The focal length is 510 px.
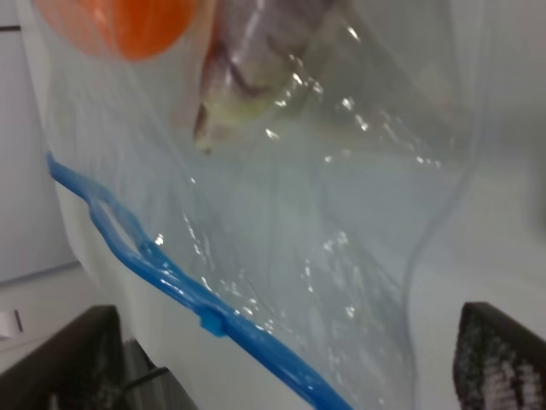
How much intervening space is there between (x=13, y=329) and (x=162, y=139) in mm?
1096

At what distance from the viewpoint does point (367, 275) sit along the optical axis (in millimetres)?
214

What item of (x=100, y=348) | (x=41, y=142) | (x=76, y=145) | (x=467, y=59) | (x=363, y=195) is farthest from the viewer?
(x=41, y=142)

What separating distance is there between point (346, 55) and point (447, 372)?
0.122m

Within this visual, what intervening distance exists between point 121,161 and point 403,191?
340 mm

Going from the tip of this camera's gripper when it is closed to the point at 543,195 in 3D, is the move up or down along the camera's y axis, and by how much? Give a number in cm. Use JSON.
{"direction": "up", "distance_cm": 3.4}

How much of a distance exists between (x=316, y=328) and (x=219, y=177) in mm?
108

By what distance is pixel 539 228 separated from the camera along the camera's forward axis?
145mm

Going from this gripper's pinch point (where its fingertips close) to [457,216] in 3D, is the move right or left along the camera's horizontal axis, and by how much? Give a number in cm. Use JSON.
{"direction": "right", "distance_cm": 5.6}

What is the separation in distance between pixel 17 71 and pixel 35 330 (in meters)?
0.784

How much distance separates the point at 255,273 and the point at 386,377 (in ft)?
0.343

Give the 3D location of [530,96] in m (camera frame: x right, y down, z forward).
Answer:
(0.069, -0.029, 0.138)

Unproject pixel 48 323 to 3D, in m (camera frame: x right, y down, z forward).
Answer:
(-0.563, 0.290, 1.310)

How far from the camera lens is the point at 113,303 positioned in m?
0.627

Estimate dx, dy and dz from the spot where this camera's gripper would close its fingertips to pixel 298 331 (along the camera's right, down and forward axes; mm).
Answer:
(10, 35, 155)

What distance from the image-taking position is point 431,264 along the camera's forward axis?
182 millimetres

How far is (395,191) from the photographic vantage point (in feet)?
0.616

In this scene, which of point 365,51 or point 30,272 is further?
point 30,272

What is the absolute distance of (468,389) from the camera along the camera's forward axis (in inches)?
4.44

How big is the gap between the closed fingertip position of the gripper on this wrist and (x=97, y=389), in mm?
43

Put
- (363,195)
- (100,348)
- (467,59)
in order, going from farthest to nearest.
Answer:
(363,195)
(467,59)
(100,348)

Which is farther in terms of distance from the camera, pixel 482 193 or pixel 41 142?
pixel 41 142

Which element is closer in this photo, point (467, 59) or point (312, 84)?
point (467, 59)

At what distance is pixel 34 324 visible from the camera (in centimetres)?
128.9

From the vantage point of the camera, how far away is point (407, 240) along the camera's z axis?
7.45 inches

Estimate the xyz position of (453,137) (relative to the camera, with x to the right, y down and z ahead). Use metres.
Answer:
(0.057, -0.022, 0.161)

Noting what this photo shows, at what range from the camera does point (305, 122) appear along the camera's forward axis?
0.223 metres
